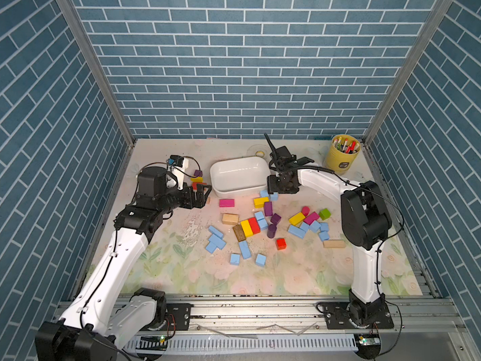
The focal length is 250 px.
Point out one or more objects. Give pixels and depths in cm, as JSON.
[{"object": "yellow pen cup", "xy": [344, 148], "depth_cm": 106.8}, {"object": "blue cube", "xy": [261, 260], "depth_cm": 83.9}, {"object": "dark wood block", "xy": [239, 232], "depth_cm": 91.7}, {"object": "blue long block", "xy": [246, 252], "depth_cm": 87.5}, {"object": "red cube block", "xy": [282, 244], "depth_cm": 88.3}, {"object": "natural wood plank block", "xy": [329, 244], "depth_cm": 89.7}]
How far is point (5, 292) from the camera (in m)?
0.59
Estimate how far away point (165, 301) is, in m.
0.68
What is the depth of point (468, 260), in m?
0.72
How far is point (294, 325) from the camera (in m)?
0.74
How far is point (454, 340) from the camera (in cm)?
72.5
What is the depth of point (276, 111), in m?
1.13
